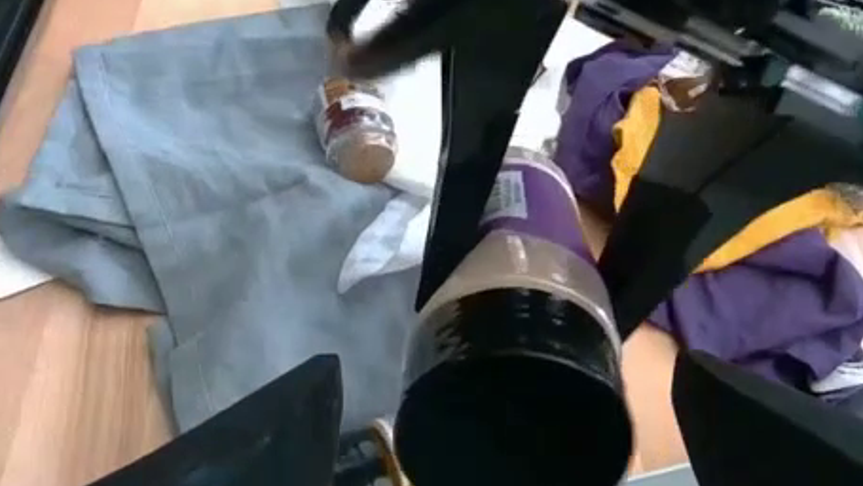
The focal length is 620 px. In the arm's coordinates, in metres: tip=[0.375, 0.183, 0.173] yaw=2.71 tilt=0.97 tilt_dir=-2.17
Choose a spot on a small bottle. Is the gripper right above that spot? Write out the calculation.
Small bottle: pixel (355, 126)
Where the gripper would land: (498, 384)
Offset right in the image ≈ -0.023 m
Offset up in the image ≈ 0.203 m
Image right, in the arm's axes = (cos(yaw), sin(yaw)) = (cos(2.71), sin(2.71)) = (-0.908, 0.418)
Image up, in the arm's axes = (-sin(yaw), cos(yaw)) = (-0.418, -0.908)
Move = offset right * image right + offset up * image up = -0.023 * (-0.908, 0.418) + 0.203 * (-0.418, -0.908) = (-0.064, -0.194) m
Target = tip + move = (0.375, 0.183) + (-0.064, -0.194) = (0.311, -0.011) m
Length of the move = sqrt((-0.064)^2 + (-0.194)^2) = 0.204 m
Lined up (within 0.02 m)? 0.204 >= 0.02, so no
